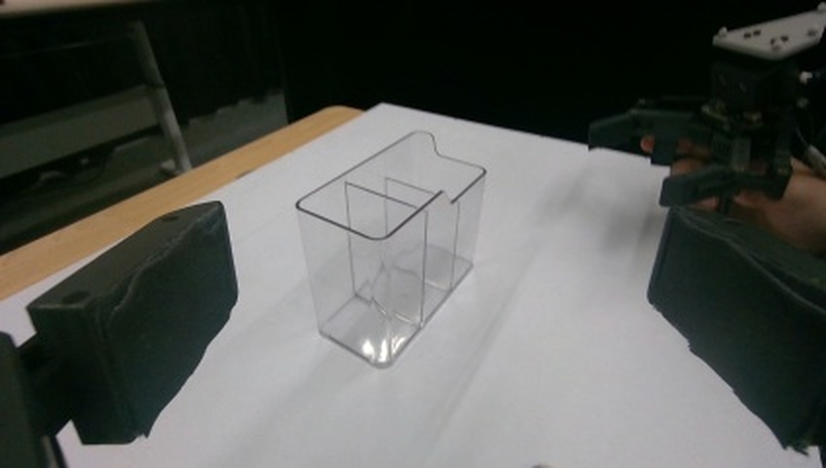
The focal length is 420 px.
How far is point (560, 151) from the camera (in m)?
0.531
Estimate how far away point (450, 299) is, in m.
0.314
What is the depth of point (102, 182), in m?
1.652
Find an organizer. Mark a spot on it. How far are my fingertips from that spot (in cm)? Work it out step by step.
Where the fingertips would meet: at (451, 258), depth ≈ 11.2 cm
Organizer: at (394, 275), depth ≈ 22.6 cm
Ahead = object depth − fingertip depth = 22.6 − 11.2 = 11.4 cm
Right of the fingertips ≈ -2.0 cm
Down from the fingertips ≈ 1.6 cm
Distance = √(ahead² + right² + down²) = √(11.4² + (-2.0)² + 1.6²) = 11.7 cm
